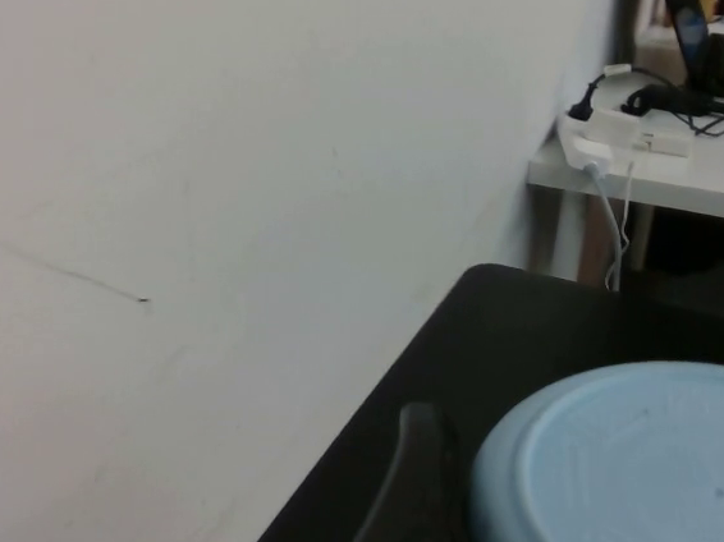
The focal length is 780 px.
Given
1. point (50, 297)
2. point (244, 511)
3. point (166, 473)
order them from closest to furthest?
1. point (50, 297)
2. point (166, 473)
3. point (244, 511)

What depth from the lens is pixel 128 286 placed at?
1.205 feet

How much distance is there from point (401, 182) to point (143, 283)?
28.4 cm

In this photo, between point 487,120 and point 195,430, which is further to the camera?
point 487,120

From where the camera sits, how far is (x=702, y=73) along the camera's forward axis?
3.616ft

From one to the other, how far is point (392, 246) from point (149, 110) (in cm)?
29.9

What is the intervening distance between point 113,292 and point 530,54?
0.591 meters

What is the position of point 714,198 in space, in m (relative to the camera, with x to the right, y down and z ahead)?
(0.402, -0.083, 0.893)

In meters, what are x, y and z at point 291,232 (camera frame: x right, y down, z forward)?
(-0.044, -0.024, 0.481)

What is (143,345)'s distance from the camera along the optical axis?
0.377m

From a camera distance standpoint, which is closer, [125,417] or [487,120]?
[125,417]

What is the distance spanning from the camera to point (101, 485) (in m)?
0.369

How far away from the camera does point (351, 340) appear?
1.955ft

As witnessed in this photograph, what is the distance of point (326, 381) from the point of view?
573 mm

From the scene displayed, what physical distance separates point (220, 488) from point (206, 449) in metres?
0.039

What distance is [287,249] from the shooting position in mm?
480

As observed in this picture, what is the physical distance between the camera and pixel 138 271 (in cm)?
37.2

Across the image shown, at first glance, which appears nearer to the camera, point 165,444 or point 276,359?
point 165,444

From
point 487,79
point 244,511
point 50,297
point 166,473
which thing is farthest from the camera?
point 487,79

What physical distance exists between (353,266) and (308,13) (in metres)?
0.191

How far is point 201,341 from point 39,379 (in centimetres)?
9.7

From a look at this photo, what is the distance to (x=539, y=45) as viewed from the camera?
836 mm

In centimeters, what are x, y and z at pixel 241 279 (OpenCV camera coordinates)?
(-6.8, 0.5, 43.9)
